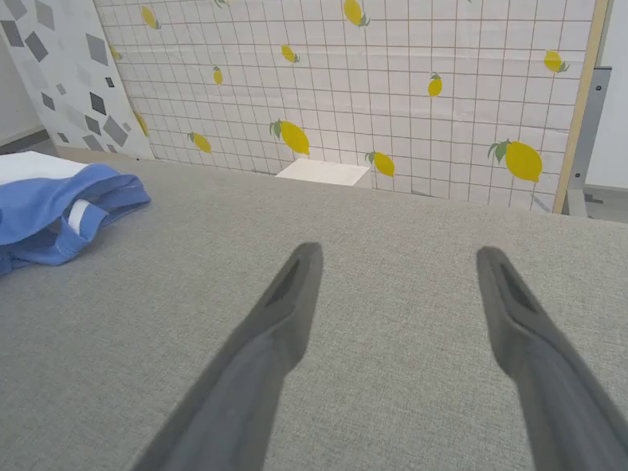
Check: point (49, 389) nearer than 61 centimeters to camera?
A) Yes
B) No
A
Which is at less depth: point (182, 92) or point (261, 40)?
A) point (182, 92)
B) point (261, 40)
B
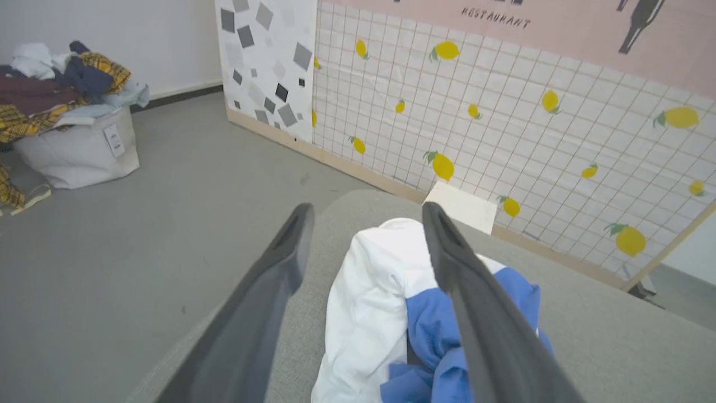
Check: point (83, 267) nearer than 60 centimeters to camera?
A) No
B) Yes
A
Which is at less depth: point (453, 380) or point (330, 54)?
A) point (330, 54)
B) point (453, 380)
B
